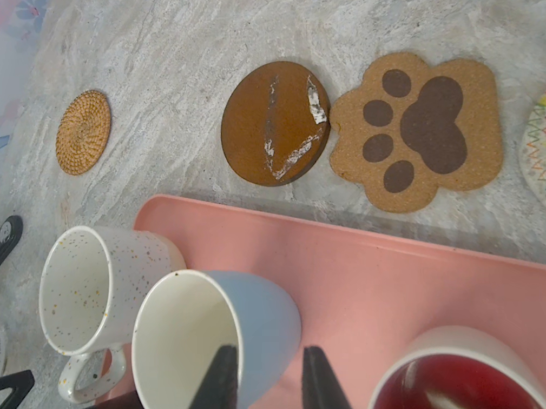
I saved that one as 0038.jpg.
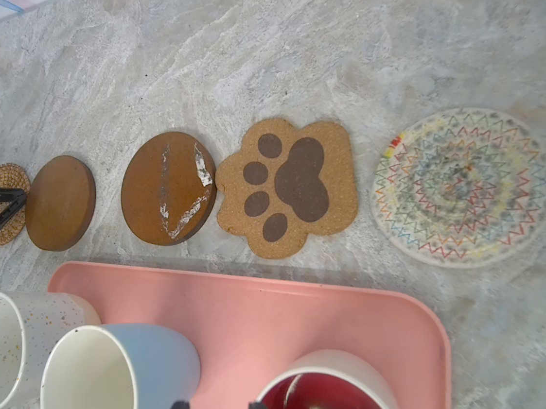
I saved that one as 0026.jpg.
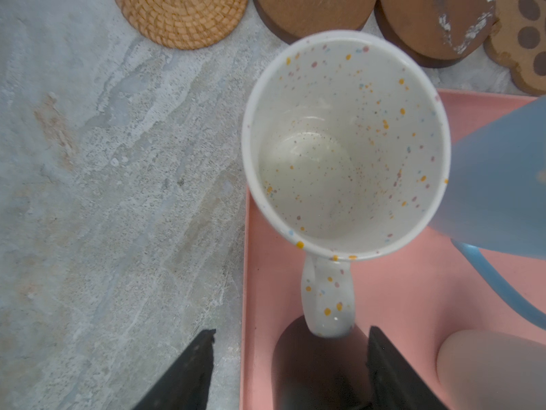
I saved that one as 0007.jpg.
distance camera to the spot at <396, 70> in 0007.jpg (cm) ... 9.7
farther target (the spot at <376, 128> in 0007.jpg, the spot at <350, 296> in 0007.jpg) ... spot at <376, 128> in 0007.jpg
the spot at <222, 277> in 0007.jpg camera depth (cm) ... 18.1
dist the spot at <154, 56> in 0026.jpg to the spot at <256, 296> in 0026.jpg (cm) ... 29.1
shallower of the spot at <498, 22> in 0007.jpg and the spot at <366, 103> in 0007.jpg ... spot at <366, 103> in 0007.jpg
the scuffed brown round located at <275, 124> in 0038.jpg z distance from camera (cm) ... 33.1
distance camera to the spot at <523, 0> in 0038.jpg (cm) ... 25.0
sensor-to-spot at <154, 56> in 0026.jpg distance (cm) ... 38.7
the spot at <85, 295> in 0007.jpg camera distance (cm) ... 17.8
